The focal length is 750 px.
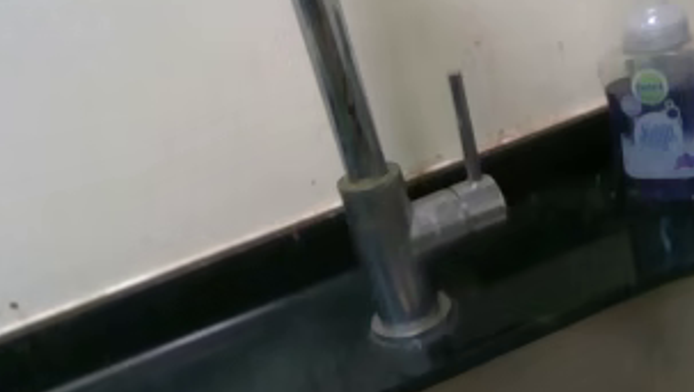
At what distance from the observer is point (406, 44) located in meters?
0.530

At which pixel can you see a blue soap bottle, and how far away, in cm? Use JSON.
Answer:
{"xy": [665, 106], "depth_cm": 48.9}

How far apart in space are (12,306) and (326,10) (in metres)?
0.281

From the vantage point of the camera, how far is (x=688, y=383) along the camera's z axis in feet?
1.373

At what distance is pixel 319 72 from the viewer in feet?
1.337

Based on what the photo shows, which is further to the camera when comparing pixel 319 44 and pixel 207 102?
pixel 207 102

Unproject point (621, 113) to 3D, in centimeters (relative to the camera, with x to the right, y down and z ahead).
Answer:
(19.2, -5.8, 50.8)

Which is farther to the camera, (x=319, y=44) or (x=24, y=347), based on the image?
(x=24, y=347)

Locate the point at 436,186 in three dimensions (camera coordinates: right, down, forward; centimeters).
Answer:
(6.6, -0.7, 54.1)

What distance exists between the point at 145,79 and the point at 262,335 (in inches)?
6.98

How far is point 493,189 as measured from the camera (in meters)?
0.440

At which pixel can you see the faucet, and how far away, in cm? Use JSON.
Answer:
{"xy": [330, 58], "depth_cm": 40.2}

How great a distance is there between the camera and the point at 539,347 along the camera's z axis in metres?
0.403

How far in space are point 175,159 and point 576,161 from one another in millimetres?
293

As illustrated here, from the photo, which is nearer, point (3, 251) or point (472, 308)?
point (472, 308)

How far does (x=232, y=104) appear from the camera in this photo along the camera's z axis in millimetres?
500

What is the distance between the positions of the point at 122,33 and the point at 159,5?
0.028m

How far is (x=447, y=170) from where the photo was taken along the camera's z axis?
1.786ft

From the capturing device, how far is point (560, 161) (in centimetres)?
56.0
